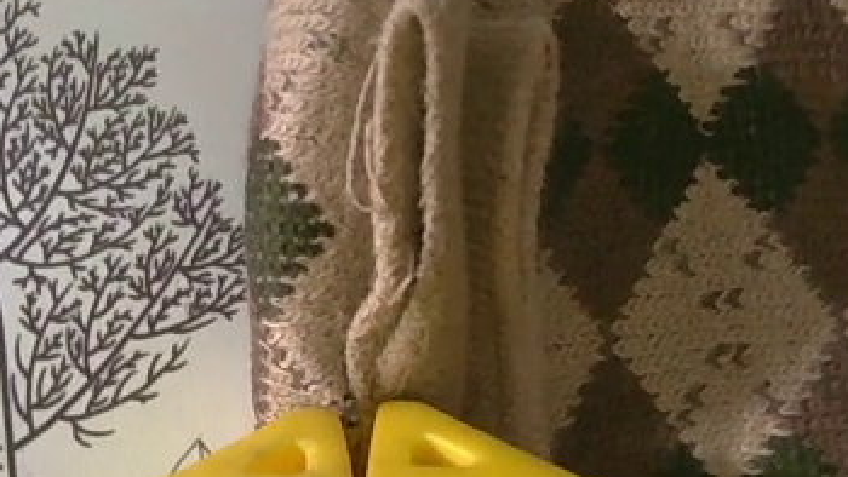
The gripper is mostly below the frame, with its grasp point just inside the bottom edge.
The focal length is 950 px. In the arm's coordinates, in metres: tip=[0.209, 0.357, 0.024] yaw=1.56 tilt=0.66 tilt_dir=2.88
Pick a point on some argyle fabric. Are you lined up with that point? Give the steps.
Argyle fabric: at (749, 245)
Going straight down, the gripper lands at: (333, 441)
Gap right in the image ≈ 0.045 m
Gap up in the image ≈ 0.020 m
Image right, in the arm's axes = (cos(yaw), sin(yaw)) = (cos(1.56), sin(1.56)) = (0.011, 1.000)
Image up, in the arm's axes = (-sin(yaw), cos(yaw)) = (-1.000, 0.011)
Move = gap right × image right + gap up × image up = 0.045 × (0.011, 1.000) + 0.020 × (-1.000, 0.011) = (-0.020, 0.045) m
New position = tip + move = (0.209, 0.357) + (-0.020, 0.045) = (0.189, 0.402) m
Distance to move = √((-0.020)² + 0.045²) = 0.049 m
Lined up (within 0.02 m)? 0.049 ≥ 0.02, so no
